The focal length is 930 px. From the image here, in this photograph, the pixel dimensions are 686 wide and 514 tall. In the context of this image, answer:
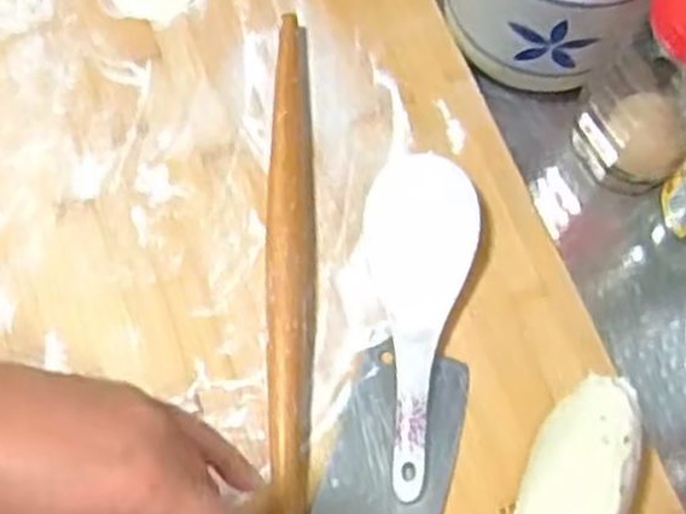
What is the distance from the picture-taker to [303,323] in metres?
0.551

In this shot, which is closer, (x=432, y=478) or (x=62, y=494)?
(x=62, y=494)

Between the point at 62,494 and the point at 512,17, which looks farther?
the point at 512,17

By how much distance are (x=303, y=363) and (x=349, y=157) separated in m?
0.143

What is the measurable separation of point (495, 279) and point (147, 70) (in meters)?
0.266

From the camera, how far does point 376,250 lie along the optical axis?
565 millimetres

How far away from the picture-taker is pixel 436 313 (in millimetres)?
549

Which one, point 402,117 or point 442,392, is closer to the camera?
point 442,392

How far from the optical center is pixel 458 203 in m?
0.561

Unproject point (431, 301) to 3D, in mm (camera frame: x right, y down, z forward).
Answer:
(52, 26, 551)

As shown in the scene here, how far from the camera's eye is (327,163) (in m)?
0.600

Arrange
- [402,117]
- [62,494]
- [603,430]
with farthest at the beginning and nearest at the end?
[402,117] → [603,430] → [62,494]

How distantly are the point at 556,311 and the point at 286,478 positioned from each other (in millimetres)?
200

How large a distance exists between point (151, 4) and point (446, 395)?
33.0 cm

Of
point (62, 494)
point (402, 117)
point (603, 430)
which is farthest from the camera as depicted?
point (402, 117)

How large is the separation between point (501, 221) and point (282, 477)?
21.1 centimetres

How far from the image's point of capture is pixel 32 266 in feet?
1.869

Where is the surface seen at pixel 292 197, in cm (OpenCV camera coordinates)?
(-3.1, -3.6, 56.7)

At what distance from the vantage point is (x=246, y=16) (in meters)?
0.641

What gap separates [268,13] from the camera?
0.643 meters

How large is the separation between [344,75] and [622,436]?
287mm

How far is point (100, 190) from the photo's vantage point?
23.08 inches

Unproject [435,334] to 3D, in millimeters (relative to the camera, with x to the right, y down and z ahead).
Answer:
(54, 46, 546)
